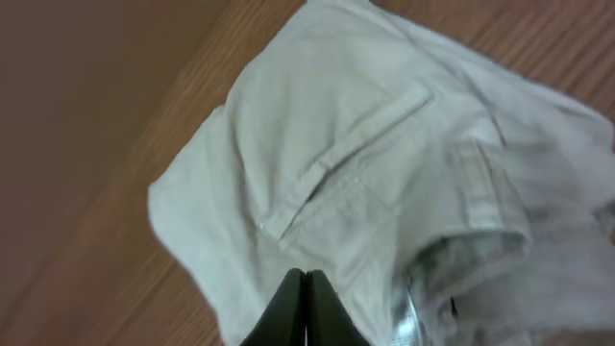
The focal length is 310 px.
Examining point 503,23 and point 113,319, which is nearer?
point 503,23

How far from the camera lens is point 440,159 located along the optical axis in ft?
0.652

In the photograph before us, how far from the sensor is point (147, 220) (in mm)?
368

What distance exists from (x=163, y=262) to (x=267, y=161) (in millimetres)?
201

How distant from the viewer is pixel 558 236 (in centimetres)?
17.2

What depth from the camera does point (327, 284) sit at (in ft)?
0.264

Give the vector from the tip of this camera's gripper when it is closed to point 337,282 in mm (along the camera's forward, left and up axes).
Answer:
(128, -24, -44)

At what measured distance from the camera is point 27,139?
307mm

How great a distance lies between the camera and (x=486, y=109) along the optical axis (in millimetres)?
193

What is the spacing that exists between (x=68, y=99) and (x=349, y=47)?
282mm

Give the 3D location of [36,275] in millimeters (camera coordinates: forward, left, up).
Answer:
(423, 368, -142)

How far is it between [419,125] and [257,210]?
0.426ft

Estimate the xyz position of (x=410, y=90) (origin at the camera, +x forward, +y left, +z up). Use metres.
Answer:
(0.208, -0.071, 0.054)

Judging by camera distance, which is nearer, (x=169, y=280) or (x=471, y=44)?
(x=471, y=44)

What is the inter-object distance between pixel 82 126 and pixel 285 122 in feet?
0.809

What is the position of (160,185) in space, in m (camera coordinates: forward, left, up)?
(0.268, 0.124, -0.012)

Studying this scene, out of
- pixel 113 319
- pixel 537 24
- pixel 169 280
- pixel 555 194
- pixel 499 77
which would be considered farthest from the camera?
pixel 113 319

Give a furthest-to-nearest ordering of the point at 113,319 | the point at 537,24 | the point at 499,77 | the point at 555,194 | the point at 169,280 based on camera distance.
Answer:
1. the point at 113,319
2. the point at 169,280
3. the point at 537,24
4. the point at 499,77
5. the point at 555,194

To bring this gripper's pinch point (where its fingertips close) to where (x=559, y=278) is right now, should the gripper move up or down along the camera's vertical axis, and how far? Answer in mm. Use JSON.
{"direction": "down", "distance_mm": 23}

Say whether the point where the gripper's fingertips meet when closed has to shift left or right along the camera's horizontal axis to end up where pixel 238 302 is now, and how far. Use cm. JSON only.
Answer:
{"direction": "left", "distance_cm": 5.0}

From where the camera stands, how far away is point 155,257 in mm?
353

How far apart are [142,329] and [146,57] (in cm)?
29.9

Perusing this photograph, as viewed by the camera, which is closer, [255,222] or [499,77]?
[499,77]

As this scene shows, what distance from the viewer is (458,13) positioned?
9.61 inches

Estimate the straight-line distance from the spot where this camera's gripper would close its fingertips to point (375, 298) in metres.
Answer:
0.135

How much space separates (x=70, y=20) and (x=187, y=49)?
0.112m

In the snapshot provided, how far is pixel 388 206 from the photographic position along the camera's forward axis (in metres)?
0.217
